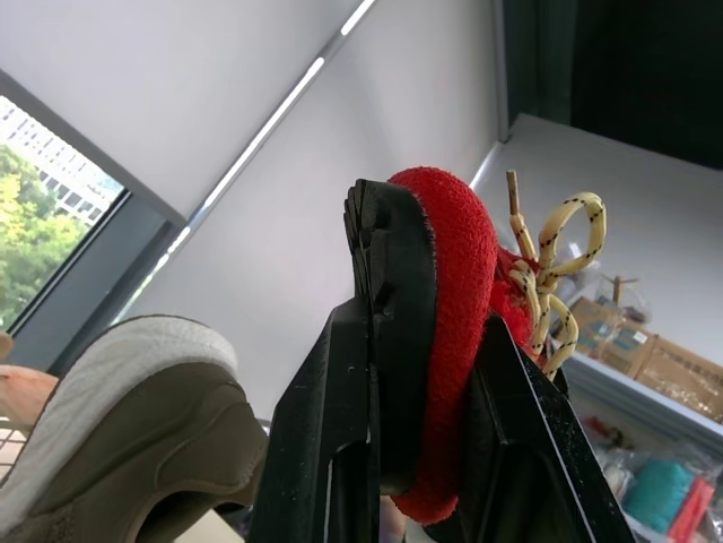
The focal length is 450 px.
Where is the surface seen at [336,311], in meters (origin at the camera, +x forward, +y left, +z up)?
(0.080, 0.005, -0.007)

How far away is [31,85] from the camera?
721mm

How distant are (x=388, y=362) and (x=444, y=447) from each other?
0.016 metres

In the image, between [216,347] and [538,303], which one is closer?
[538,303]

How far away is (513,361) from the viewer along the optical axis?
6.9 centimetres

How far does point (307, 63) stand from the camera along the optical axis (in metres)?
1.189

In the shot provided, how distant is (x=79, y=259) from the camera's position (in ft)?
3.203

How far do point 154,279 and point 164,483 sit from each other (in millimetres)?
961

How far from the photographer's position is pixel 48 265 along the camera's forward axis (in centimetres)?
102.7

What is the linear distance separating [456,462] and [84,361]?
0.681 feet

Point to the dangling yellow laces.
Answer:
[554, 273]

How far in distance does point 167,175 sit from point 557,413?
1051 mm

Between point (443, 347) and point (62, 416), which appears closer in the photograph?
point (443, 347)

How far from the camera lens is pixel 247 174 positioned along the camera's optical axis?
46.17 inches

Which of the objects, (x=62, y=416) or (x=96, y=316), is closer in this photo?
(x=62, y=416)

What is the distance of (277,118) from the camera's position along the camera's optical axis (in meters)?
1.152

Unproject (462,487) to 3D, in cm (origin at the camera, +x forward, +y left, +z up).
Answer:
(6.9, -1.5, -3.4)

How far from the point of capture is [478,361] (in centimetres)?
6.9
